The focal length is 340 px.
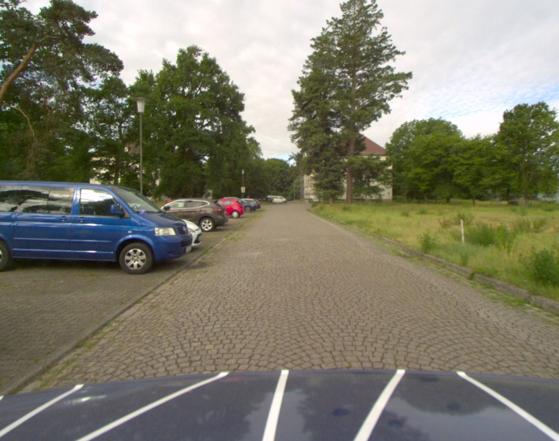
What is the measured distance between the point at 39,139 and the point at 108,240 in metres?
30.0

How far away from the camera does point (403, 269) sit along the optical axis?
8.07 metres

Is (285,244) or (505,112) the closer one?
(285,244)

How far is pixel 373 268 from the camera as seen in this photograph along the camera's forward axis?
811cm

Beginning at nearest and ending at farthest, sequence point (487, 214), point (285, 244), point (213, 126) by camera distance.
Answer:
point (285, 244)
point (487, 214)
point (213, 126)

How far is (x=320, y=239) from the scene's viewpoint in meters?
13.3

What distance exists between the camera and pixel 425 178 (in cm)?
5071

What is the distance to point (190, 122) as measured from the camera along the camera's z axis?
52.9 meters

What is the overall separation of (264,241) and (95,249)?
22.7ft

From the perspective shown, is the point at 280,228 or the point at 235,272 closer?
the point at 235,272

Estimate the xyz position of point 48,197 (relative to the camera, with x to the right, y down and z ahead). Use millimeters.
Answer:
(-4773, -491, 7208)

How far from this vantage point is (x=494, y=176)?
123 ft

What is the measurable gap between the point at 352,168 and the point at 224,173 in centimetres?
2132

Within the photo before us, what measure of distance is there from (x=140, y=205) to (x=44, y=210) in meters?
2.03

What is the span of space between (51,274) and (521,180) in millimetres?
44324

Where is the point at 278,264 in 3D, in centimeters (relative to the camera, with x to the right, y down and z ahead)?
(-1, 108, 865)

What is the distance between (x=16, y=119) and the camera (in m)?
32.7

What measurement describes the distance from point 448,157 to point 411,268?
1797 inches

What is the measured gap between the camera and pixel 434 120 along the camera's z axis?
6762 centimetres

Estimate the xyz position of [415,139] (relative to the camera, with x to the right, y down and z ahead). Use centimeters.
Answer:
(2635, -1567, 6455)

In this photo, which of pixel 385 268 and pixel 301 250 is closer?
pixel 385 268

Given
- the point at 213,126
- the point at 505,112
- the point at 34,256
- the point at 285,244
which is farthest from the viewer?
the point at 213,126

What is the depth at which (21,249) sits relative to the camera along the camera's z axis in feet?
23.8
